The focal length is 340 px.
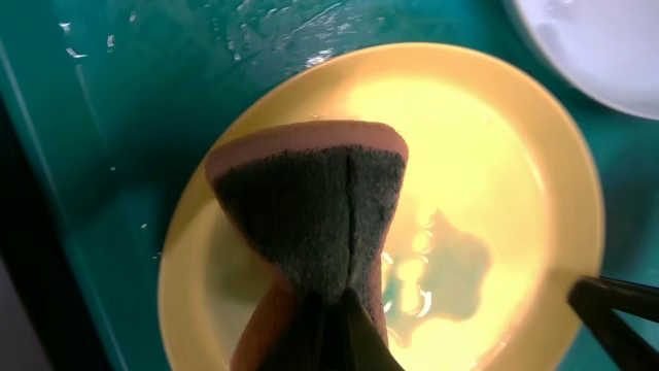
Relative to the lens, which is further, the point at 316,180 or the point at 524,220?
the point at 524,220

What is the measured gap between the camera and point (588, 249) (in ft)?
0.558

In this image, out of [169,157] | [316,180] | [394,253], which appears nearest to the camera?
[316,180]

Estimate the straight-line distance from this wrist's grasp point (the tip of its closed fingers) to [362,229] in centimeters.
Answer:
2.4

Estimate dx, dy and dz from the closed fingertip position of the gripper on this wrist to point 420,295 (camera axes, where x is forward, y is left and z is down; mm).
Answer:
(63, -43, 18)

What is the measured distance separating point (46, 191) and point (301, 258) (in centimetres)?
9.3

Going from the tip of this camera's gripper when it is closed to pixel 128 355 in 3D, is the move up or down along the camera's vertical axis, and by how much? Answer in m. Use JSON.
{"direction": "down", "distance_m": 0.034}

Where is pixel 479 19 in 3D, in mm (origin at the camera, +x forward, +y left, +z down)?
(139, -62, -70)

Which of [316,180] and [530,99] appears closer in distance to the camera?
[316,180]

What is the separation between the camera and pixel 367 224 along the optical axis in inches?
3.71

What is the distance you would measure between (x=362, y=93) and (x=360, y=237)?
6.4cm

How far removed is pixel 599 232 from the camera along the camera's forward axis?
0.171m

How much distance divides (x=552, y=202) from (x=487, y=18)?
9.2cm

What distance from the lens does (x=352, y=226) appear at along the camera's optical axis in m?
0.092

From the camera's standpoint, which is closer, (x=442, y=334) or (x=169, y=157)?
(x=169, y=157)

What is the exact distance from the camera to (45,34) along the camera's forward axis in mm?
107

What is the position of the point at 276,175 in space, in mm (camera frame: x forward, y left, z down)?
(90, 15, -3)

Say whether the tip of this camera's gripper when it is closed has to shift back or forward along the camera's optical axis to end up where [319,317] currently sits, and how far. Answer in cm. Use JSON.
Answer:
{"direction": "back", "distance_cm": 2.1}

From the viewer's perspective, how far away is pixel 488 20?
14.0 centimetres

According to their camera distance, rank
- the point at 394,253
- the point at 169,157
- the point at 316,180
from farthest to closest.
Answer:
the point at 394,253
the point at 169,157
the point at 316,180

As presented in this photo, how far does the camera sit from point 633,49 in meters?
0.148

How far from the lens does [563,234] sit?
0.547 feet

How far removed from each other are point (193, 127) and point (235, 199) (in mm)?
45

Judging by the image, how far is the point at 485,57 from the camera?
130 millimetres

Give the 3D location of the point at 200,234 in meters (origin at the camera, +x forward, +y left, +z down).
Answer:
(0.129, 0.051, 0.019)

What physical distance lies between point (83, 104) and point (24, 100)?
0.017 m

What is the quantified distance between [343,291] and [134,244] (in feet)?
0.282
